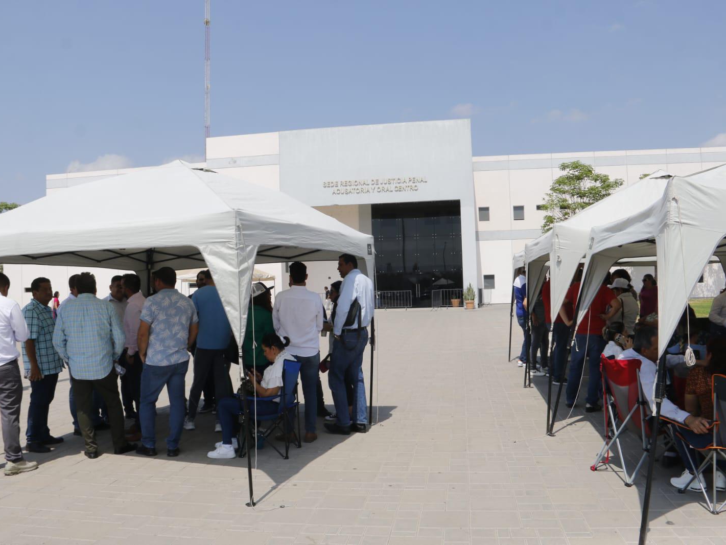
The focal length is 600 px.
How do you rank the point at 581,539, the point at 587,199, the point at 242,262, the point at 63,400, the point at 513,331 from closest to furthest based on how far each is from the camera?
1. the point at 581,539
2. the point at 242,262
3. the point at 63,400
4. the point at 513,331
5. the point at 587,199

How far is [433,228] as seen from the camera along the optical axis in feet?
121

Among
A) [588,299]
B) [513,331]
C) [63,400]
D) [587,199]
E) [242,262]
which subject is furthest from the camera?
[587,199]

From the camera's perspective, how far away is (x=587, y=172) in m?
32.0

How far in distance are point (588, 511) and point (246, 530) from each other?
251 cm

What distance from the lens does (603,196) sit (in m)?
32.0

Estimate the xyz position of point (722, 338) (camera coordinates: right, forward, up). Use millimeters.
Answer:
(2994, 5060, -547)

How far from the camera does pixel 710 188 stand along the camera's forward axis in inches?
163

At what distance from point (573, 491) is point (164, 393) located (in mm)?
6998

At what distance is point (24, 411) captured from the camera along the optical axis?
862cm

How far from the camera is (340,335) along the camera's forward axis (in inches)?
261

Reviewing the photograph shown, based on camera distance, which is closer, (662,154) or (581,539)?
(581,539)

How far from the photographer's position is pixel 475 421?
7.39 metres

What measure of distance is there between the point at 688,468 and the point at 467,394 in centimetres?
433

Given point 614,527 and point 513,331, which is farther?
point 513,331

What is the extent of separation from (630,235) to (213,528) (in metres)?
4.04

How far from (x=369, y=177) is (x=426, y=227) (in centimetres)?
546

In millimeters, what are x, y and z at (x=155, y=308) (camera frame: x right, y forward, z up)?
(-2024, 5769, -351)

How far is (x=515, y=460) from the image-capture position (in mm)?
5759

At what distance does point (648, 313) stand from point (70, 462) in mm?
9253

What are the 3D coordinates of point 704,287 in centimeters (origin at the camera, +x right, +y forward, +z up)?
(2044, 3631, -87)

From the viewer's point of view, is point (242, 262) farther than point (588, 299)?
No

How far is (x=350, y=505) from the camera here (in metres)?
4.68
